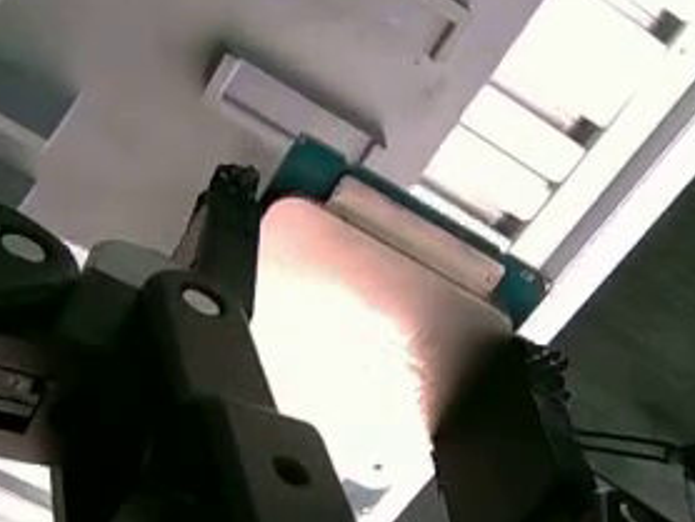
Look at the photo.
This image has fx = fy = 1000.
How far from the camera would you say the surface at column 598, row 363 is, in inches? 54
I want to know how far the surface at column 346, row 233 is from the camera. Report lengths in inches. 6
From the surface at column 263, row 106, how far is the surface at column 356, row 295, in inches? 7
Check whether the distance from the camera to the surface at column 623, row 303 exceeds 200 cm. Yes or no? No.
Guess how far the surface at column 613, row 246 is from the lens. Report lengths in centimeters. 36
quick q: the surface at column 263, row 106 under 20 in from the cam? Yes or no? Yes.
